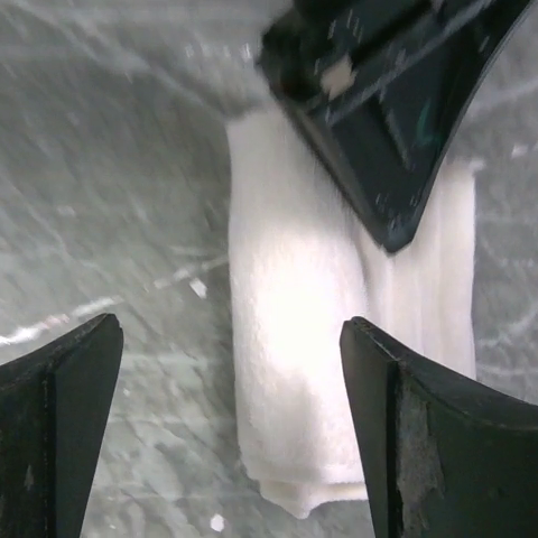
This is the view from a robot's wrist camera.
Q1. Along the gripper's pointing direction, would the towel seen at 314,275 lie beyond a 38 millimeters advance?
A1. Yes.

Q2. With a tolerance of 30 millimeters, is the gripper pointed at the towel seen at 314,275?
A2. No.

